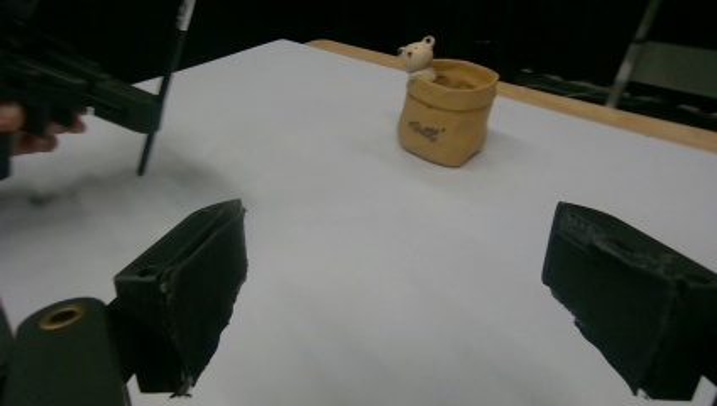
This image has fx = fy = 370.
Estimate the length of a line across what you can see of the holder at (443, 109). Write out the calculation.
Actual span ≈ 9.9 cm
Edges: (427, 160), (451, 60)
Apparent span = sqrt((451 - 427)^2 + (160 - 60)^2) = 103 px
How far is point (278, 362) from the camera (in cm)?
20.6
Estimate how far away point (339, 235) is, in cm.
28.1
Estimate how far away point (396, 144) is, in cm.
38.0
